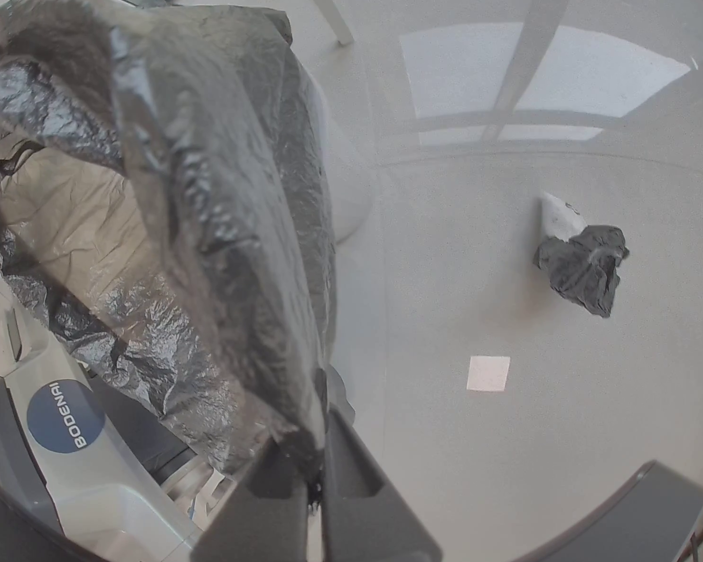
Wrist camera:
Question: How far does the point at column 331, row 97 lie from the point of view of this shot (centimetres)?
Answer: 37.2 cm, roughly.

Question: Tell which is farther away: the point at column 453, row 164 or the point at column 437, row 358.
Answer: The point at column 437, row 358 sits farther back.

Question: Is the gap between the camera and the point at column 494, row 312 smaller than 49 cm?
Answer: yes

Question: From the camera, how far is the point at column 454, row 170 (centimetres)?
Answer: It's 34.2 cm away.

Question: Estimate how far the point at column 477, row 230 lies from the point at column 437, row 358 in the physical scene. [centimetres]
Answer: The distance is about 21.3 cm.

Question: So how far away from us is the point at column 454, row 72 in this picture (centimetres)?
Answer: 30.8 cm or so.

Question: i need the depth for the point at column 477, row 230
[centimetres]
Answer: It's roughly 34.9 cm from the lens.

